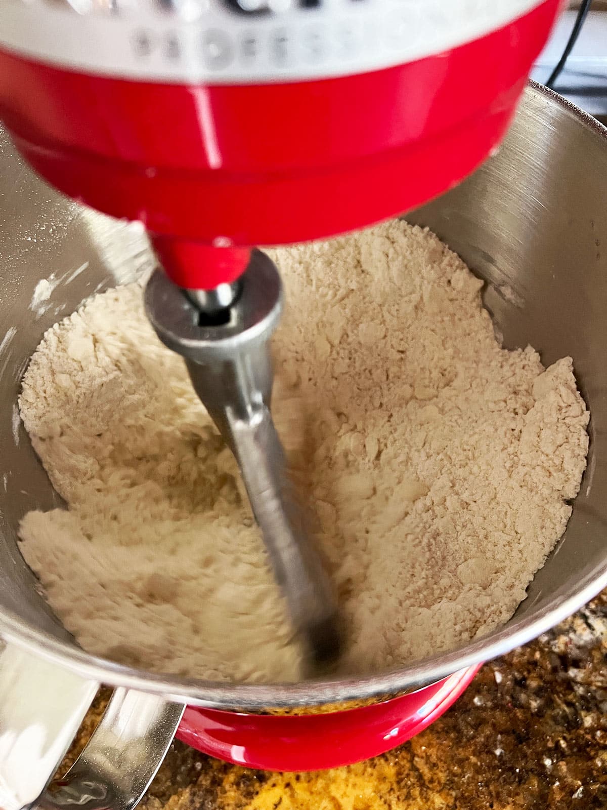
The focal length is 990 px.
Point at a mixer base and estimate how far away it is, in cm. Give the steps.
Location: (319, 730)
Edges: (176, 737), (465, 688)
Size in the image = sqrt((465 - 176)^2 + (737 - 688)^2) = 293 px
Real size: about 17.0 cm
Depth = focal length * real size / size in the image = 990 * 17.0 / 293 = 57.4 cm
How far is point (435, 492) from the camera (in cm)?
61.1
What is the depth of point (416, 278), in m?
0.689
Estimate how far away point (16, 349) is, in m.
0.660
